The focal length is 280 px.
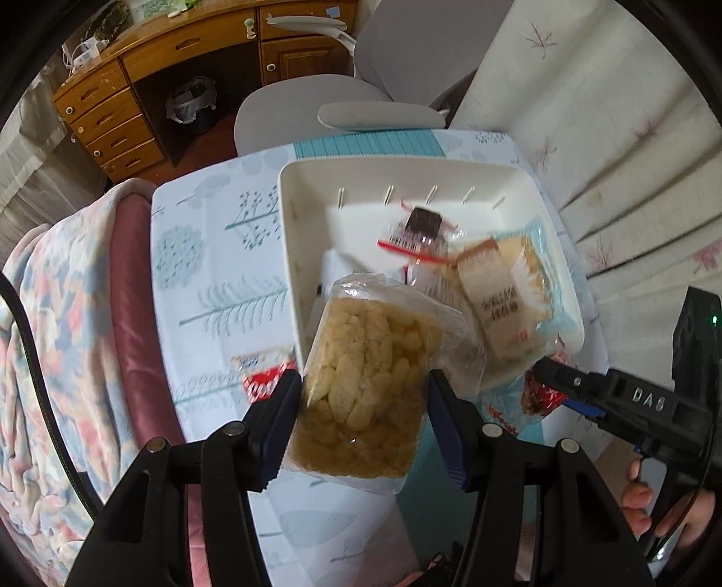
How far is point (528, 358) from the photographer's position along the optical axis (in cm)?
25.3

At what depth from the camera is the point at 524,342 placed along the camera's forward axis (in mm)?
253

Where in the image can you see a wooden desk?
[148,67]

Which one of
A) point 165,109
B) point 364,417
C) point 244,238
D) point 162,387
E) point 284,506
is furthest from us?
point 165,109

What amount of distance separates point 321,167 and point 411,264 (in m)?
0.144

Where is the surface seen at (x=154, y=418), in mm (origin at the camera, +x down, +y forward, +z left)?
(210, 383, 385)

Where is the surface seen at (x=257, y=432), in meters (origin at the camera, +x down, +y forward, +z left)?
(0.037, 0.072, 0.030)

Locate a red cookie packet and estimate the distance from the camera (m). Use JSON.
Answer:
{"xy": [262, 378], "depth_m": 0.273}

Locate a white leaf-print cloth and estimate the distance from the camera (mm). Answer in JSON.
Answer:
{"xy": [211, 281], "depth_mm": 289}

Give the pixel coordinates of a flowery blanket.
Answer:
[48, 353]

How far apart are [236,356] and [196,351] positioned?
0.162 feet

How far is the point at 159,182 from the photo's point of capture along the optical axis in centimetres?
96.9

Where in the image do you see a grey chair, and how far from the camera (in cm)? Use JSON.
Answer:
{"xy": [334, 104], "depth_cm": 34.4}

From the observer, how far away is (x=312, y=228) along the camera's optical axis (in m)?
0.317

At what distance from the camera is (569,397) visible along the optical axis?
0.498ft

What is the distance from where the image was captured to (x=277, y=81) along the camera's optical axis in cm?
77.6

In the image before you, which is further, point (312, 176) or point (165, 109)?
point (165, 109)

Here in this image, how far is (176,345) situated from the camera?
0.266m

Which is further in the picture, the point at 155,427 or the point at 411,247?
the point at 155,427

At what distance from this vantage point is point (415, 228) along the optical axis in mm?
316

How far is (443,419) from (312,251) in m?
0.260

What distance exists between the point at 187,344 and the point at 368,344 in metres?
0.258

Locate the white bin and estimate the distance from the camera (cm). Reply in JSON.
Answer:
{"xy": [289, 235], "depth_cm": 23.4}
